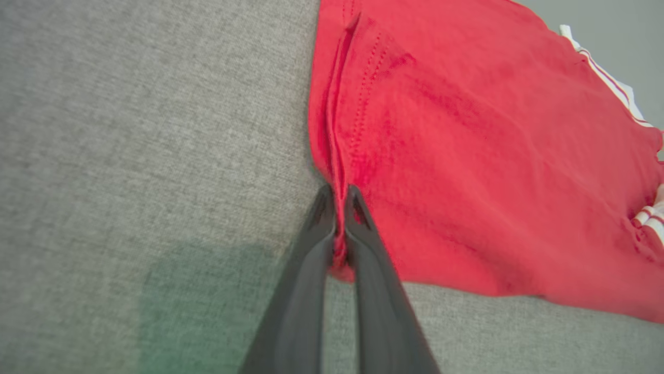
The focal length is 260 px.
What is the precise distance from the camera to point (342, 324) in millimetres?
93

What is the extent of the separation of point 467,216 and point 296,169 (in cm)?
8.1

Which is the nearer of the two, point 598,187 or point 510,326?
point 510,326

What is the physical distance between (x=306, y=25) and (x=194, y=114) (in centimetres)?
6.7

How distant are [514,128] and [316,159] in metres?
0.126

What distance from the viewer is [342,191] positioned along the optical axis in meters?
0.095

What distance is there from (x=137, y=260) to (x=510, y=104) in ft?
0.691

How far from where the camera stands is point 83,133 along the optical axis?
2.99 inches

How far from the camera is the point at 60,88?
0.076 metres

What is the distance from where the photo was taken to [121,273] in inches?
2.87

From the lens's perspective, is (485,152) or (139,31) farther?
(485,152)

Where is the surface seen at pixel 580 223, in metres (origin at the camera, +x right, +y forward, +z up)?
(0.165, 0.160, -0.030)

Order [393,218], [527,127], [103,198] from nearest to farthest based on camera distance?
[103,198] < [393,218] < [527,127]

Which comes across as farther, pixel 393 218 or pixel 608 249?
pixel 608 249

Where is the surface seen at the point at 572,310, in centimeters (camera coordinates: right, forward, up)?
(14.6, 14.4, -8.0)

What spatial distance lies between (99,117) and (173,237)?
0.150ft

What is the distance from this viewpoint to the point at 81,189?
73 mm

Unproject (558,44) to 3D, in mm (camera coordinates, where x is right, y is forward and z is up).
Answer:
(209, 221, 123)

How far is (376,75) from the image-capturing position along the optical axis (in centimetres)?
12.1

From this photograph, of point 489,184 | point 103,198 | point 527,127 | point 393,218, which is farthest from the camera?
point 527,127

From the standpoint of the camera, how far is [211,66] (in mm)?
96

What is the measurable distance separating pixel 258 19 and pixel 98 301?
0.117 meters

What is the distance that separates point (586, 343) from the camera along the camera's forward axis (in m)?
0.144
